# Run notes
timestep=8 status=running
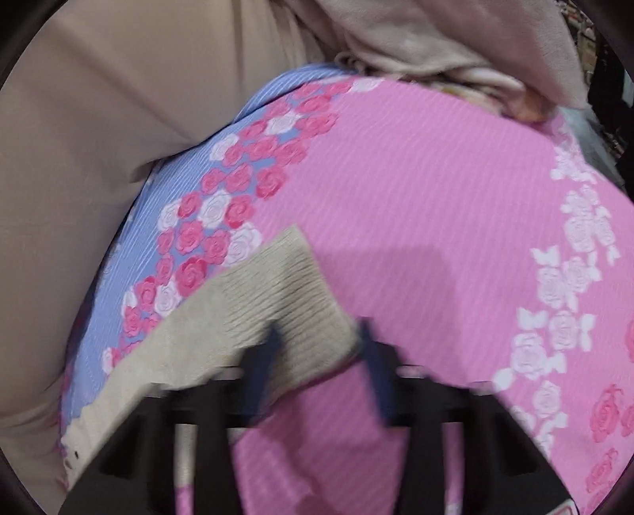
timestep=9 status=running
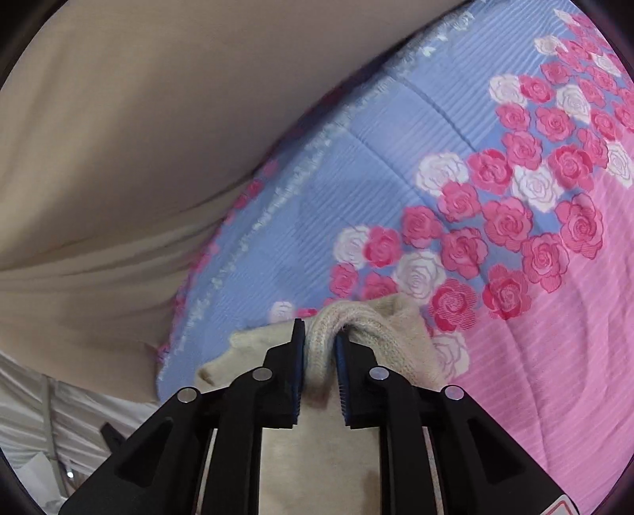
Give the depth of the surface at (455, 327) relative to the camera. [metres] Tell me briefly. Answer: 0.136 m.
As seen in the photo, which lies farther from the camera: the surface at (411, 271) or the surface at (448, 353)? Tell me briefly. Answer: My answer is the surface at (411, 271).
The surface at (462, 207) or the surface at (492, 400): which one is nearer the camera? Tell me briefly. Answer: Closer: the surface at (492, 400)
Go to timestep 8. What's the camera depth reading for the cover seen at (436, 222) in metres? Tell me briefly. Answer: Estimated at 0.138 m.
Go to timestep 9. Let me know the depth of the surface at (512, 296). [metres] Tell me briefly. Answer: Approximately 0.112 m.
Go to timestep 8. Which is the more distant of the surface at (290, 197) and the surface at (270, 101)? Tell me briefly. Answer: The surface at (270, 101) is further.
